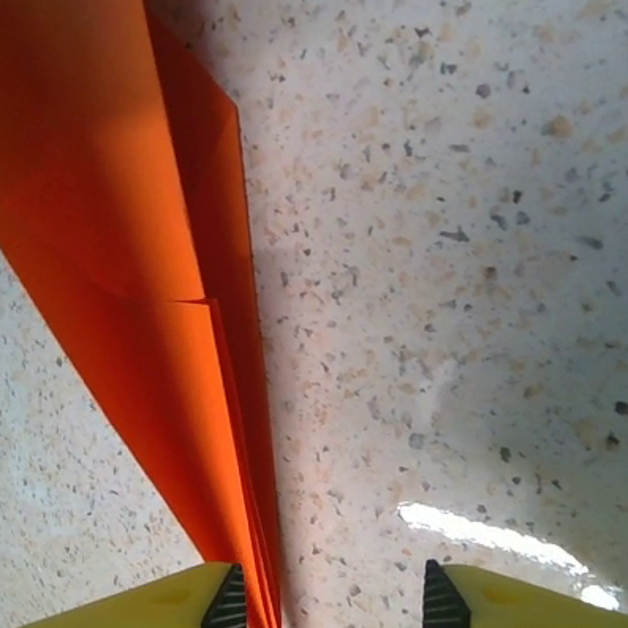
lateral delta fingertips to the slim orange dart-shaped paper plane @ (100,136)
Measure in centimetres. Left by 5.3 centimetres
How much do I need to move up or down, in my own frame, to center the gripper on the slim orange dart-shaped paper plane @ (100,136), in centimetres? Up by 5.7 centimetres
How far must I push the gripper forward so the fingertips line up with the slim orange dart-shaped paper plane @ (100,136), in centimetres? 7.9 centimetres
